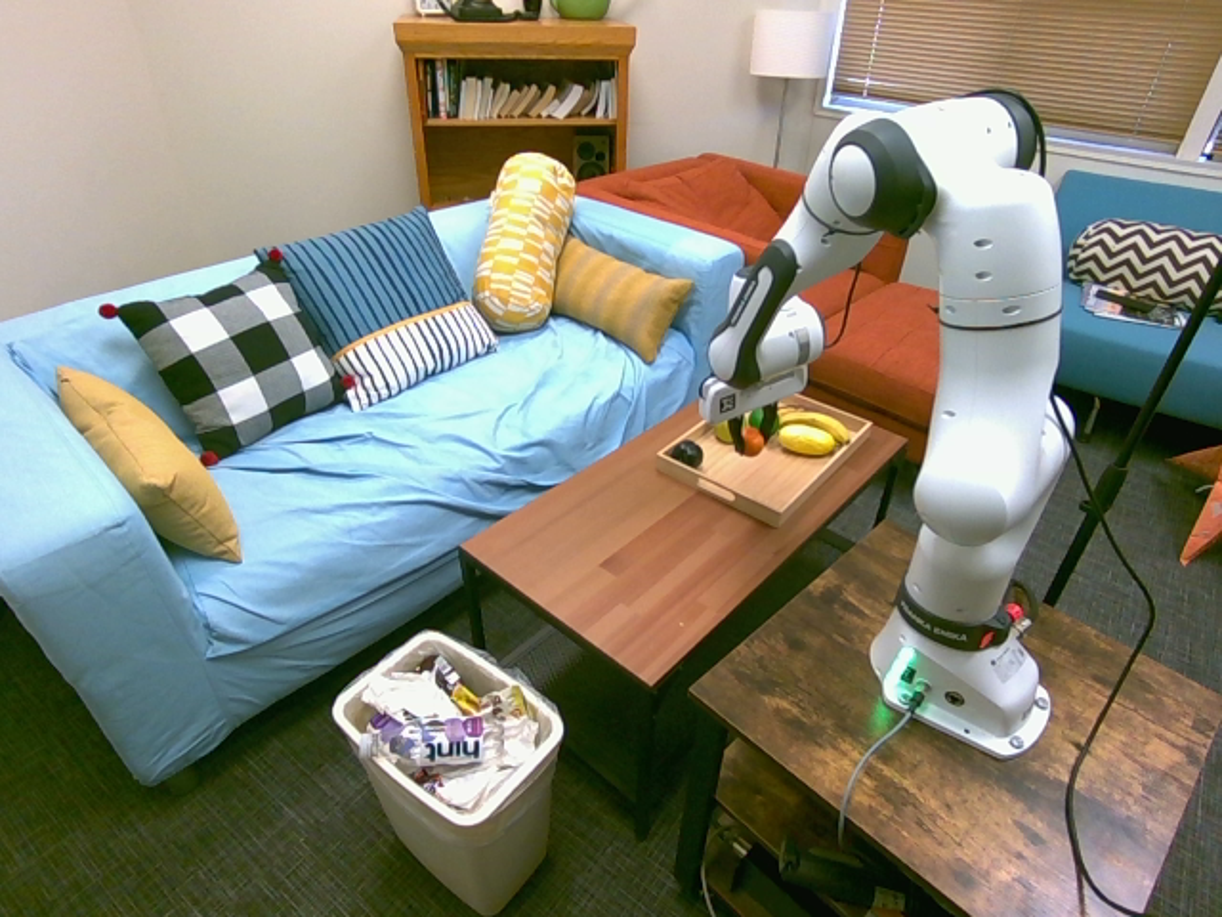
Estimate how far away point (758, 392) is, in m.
1.283
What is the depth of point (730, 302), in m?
1.180
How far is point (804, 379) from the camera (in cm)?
130.8
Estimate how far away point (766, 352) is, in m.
1.068
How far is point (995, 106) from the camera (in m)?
0.747
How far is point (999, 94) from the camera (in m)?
0.774
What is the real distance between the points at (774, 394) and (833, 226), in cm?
42.9
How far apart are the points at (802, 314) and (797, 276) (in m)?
0.164
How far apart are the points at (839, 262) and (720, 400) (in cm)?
36.3
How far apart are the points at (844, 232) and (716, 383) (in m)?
0.387
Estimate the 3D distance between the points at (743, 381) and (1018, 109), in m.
0.465
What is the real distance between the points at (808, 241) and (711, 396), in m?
0.361
